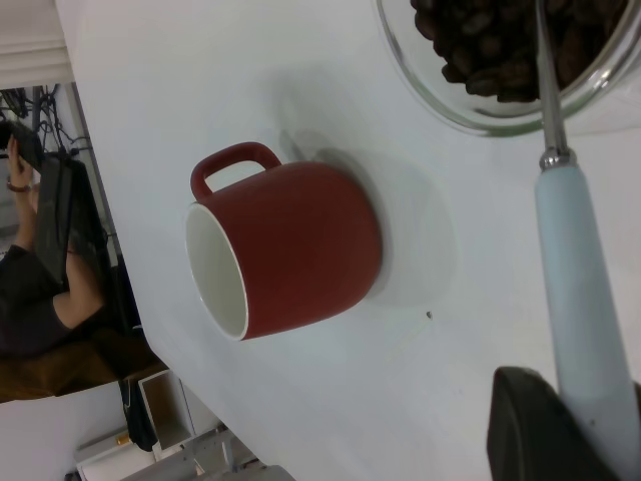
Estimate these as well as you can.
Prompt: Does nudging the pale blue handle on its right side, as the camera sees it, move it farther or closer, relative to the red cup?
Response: Closer

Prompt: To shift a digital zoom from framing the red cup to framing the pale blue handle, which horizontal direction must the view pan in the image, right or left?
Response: Right

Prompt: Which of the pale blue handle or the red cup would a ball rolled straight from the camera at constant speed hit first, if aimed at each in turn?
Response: The pale blue handle

